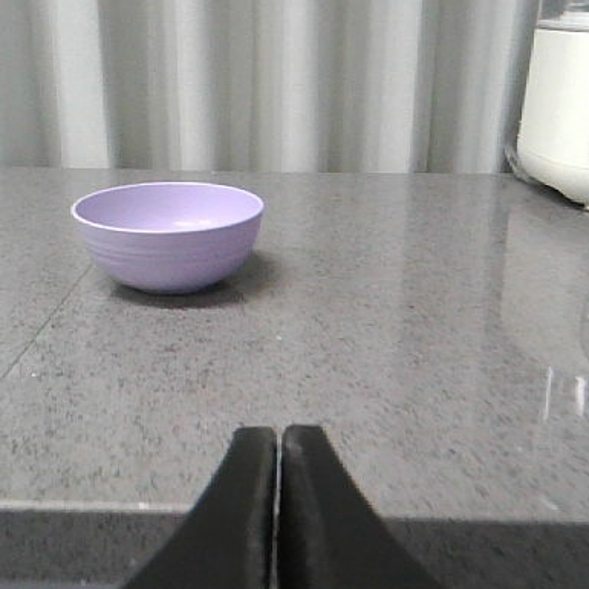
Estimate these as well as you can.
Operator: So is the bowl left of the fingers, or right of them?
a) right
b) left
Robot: b)
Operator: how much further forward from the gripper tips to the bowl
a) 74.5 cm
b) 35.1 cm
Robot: b)
